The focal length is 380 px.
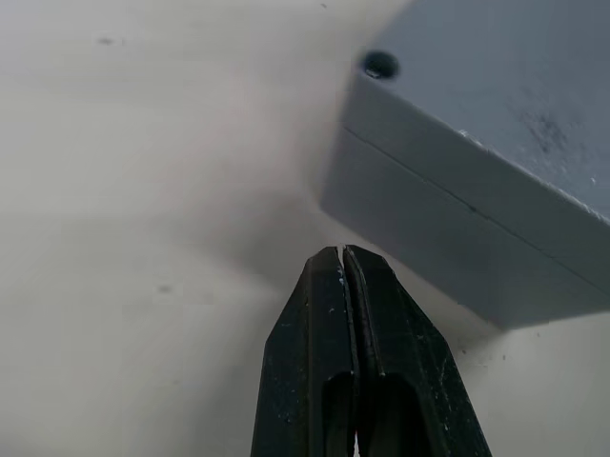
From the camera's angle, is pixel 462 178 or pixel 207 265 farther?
pixel 207 265

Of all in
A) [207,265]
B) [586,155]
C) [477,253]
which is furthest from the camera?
[207,265]

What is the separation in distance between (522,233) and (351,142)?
42 mm

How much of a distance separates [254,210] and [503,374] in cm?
9.2

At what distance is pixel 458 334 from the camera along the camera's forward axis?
0.114m

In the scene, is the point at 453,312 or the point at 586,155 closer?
the point at 586,155

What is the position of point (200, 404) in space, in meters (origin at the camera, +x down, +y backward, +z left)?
(0.047, -0.098, 0.028)

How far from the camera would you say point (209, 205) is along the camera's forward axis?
119 millimetres

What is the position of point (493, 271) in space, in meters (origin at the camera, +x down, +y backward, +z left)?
(0.011, -0.094, -0.047)

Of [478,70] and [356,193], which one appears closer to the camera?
[478,70]

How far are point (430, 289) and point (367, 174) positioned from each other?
4.9cm

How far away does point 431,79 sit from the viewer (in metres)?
0.073

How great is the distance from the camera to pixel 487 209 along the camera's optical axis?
0.258ft

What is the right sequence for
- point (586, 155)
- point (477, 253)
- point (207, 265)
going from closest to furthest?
point (586, 155) → point (477, 253) → point (207, 265)

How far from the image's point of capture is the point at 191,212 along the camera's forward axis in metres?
0.119

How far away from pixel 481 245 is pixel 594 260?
0.022 metres

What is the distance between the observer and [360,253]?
0.087 m

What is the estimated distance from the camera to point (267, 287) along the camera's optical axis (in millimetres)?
113

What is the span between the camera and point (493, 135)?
0.070 metres

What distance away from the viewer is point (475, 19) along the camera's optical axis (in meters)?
0.082

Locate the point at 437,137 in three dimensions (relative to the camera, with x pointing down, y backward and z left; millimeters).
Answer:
(-17, -72, -25)

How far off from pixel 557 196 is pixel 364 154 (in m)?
0.039

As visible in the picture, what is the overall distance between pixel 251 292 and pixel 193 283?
1.8 cm
